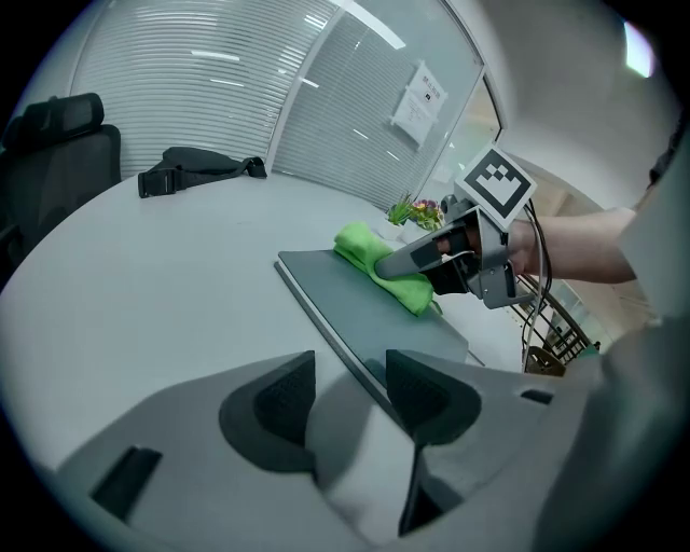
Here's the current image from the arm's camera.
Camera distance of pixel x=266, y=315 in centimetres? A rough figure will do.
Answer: The camera is 12 centimeters from pixel x=266, y=315.
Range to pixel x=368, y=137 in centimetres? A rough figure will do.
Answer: It's about 73 centimeters away.
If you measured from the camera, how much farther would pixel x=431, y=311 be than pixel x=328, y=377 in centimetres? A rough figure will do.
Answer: About 10 centimeters further away.
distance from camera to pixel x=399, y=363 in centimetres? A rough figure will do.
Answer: I'd say 8 centimeters.
